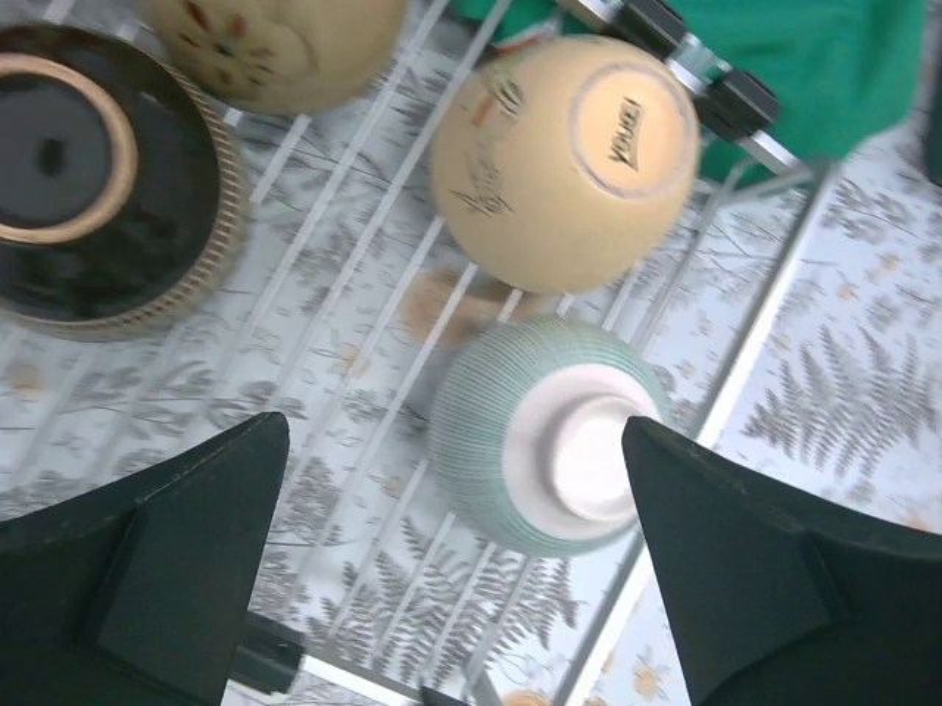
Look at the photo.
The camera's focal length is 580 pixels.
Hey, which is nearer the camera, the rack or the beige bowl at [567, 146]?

beige bowl

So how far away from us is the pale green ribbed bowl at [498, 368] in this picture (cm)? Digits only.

22.1

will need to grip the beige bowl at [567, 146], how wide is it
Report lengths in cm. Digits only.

10.2

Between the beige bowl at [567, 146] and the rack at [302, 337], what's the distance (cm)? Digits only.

15.5

